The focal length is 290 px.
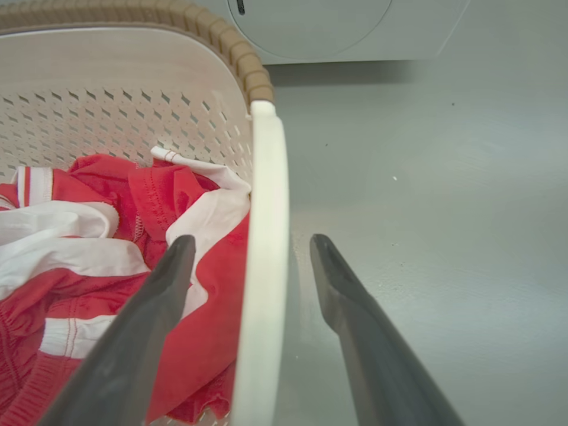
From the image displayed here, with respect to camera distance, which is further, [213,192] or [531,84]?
[531,84]

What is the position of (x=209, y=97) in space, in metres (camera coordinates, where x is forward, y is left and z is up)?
(0.175, 0.044, 0.068)

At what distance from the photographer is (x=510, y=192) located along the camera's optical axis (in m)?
0.229

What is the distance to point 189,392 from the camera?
0.147 metres

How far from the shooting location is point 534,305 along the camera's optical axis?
0.200m

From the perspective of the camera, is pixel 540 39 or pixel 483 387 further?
pixel 540 39

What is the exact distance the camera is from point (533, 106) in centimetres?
25.3

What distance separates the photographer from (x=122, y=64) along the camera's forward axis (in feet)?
0.565

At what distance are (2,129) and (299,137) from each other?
0.746ft

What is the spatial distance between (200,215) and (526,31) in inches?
13.19

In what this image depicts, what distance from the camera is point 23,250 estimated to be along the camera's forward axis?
0.146 m

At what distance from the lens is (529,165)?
0.235 m

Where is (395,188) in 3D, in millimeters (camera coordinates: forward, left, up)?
(239, -88, 19)

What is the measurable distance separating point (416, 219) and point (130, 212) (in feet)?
0.700

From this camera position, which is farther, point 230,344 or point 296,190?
point 296,190

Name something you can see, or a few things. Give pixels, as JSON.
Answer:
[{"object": "white appliance", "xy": [332, 30]}]

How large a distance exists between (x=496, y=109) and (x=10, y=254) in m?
0.363

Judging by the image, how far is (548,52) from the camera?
0.884 ft
